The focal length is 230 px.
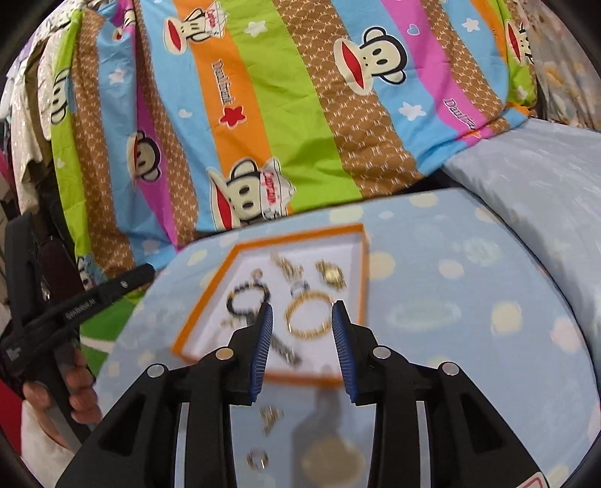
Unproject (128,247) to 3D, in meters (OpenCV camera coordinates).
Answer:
(-0.519, -0.016, 0.557)

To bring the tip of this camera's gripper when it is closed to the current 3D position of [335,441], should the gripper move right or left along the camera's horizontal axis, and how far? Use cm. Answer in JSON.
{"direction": "right", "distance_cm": 2.4}

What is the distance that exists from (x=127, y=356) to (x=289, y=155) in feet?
1.694

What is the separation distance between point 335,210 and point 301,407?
326 mm

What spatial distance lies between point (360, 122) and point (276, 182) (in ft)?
0.778

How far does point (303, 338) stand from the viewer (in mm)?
224

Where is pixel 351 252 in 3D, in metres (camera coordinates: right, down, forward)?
(0.065, 0.000, 0.304)

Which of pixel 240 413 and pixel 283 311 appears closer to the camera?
pixel 240 413

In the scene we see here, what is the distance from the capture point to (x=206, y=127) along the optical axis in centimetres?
49.4

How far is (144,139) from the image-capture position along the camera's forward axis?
558mm

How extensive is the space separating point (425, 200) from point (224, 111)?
0.505m

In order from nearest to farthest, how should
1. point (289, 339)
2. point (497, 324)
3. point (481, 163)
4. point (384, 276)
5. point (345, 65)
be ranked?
point (497, 324)
point (289, 339)
point (384, 276)
point (481, 163)
point (345, 65)

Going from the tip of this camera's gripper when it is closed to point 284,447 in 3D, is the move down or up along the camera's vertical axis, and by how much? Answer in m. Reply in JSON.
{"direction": "down", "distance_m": 0.119}

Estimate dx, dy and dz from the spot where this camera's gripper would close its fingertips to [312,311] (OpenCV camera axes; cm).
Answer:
(1.0, 2.8, 12.0)

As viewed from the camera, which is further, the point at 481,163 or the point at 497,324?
the point at 481,163

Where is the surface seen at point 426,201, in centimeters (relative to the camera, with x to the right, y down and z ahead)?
(20.5, -8.4, 33.9)

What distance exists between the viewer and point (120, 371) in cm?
25.3

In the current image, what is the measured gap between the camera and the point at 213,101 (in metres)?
0.482

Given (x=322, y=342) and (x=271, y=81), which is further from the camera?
(x=271, y=81)

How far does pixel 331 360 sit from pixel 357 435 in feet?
0.247

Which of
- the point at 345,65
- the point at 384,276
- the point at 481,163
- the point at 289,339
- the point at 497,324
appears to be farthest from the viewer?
the point at 345,65

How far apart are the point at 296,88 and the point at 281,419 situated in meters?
0.622

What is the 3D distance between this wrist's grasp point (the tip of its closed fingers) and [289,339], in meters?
0.114

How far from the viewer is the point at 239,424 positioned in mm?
163

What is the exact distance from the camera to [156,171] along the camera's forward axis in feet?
2.001

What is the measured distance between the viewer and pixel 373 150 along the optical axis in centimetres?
44.6

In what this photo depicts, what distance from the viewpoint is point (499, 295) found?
168mm
